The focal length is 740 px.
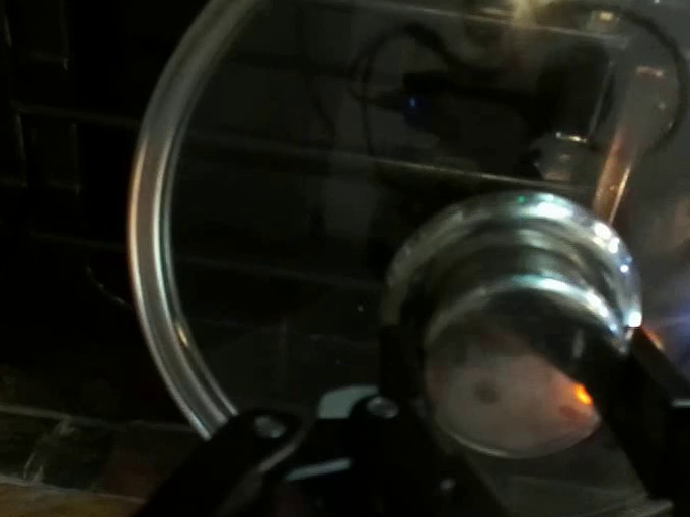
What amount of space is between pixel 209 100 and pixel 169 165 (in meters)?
0.02

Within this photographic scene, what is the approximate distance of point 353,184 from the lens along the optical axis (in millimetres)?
196

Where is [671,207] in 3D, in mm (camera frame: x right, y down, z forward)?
(82, -13, 185)

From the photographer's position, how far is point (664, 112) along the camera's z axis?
177 mm

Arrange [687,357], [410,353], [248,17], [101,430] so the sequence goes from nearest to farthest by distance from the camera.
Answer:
[410,353] < [248,17] < [687,357] < [101,430]

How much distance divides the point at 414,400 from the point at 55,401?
1.095 feet

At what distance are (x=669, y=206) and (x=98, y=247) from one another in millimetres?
202

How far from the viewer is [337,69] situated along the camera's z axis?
0.18 m

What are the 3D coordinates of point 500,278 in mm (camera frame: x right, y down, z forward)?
(31, 4, 147)

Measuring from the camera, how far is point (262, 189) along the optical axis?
0.20 meters

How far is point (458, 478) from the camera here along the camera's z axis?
3.81 inches

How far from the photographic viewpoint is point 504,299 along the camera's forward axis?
145 mm

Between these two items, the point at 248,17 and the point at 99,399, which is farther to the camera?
the point at 99,399

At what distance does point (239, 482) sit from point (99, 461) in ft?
1.02

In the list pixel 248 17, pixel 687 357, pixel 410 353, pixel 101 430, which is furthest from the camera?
pixel 101 430

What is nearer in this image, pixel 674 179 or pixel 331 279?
pixel 674 179

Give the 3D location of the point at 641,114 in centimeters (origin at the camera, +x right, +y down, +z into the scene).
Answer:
(7.1, -3.5, 17.8)

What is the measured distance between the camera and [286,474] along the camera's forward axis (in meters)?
0.11

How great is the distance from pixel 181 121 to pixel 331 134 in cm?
3.7

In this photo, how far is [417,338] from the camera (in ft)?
0.51

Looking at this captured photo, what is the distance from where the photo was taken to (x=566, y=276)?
14.9 cm

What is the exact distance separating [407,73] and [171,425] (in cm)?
29.0
